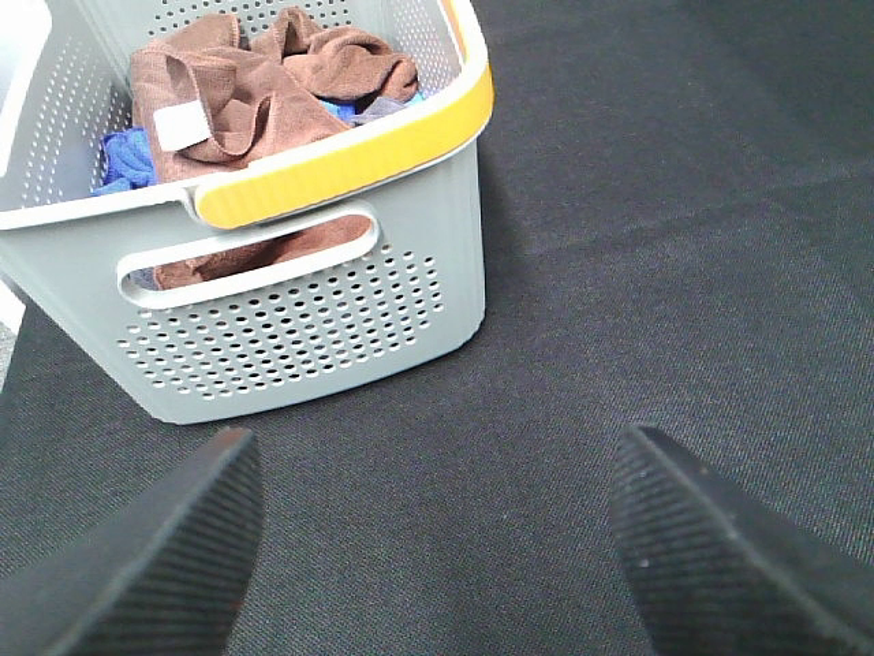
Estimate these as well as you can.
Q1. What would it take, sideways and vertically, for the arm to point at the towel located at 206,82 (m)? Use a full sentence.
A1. Aligning the claw with the towel located at 206,82 in the tool frame takes 0.157 meters to the left and 0.044 meters up.

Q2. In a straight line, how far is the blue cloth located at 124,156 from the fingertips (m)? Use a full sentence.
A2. The separation between the fingertips and the blue cloth located at 124,156 measures 0.443 meters.

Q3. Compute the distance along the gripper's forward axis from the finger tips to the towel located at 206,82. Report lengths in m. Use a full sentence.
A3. To be level with the towel located at 206,82, the gripper must still advance 0.408 meters.

